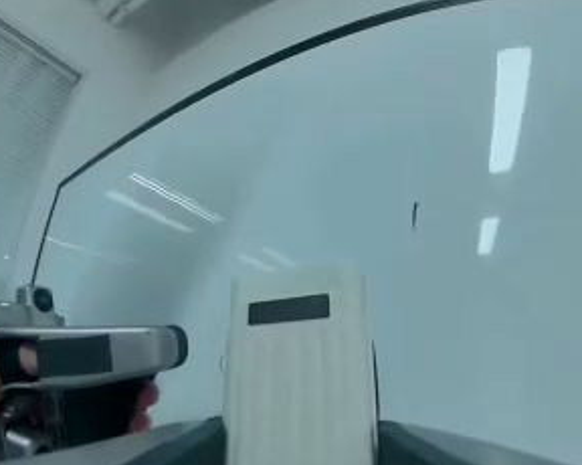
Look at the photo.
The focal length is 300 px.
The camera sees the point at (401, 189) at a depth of 10 in.
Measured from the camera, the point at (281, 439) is 3 in away.
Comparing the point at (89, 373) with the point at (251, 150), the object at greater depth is the point at (251, 150).
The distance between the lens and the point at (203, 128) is 17 in.
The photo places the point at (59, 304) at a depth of 20 in.
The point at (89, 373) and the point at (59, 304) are 20 in apart.
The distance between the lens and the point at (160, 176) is 18 in.
